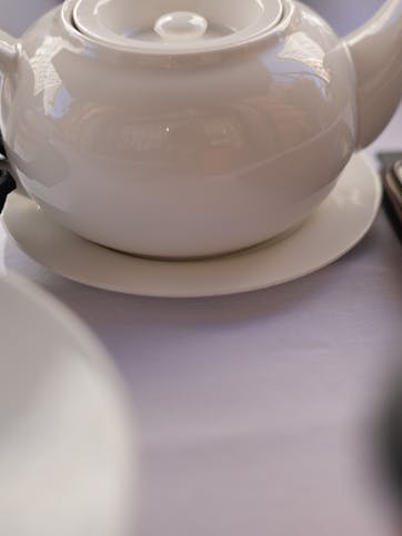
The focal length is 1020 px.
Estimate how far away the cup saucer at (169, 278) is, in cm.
40.1
